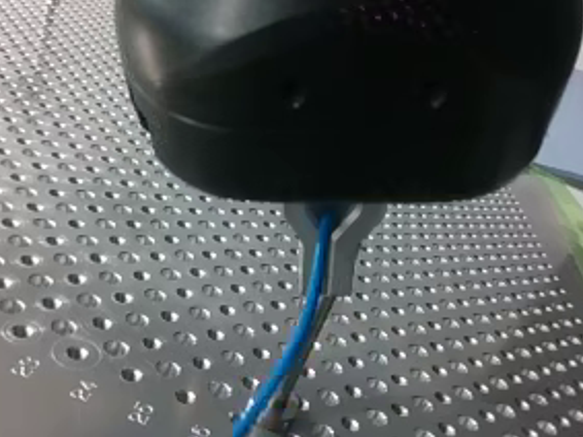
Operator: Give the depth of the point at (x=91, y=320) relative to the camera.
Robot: 23.1 cm
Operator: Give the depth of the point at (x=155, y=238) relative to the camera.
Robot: 30.2 cm
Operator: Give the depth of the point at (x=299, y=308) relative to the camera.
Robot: 29.1 cm
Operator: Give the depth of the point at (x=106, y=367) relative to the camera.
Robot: 21.2 cm
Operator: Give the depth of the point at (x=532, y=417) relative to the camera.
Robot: 28.0 cm
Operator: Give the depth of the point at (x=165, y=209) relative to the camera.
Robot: 33.5 cm
